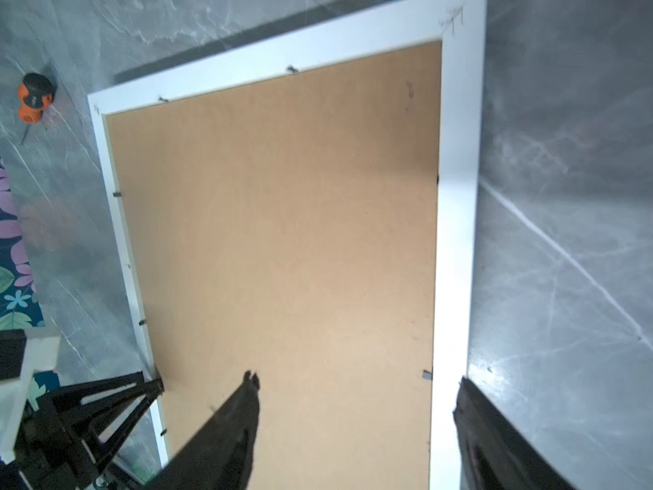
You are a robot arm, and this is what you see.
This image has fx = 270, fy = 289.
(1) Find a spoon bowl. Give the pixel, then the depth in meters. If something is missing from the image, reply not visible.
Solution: not visible
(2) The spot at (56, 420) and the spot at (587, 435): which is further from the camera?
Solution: The spot at (56, 420)
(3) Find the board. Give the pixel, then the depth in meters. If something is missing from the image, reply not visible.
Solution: (284, 233), 0.201 m
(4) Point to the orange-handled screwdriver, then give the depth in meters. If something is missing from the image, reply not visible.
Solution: (32, 99), 0.354 m
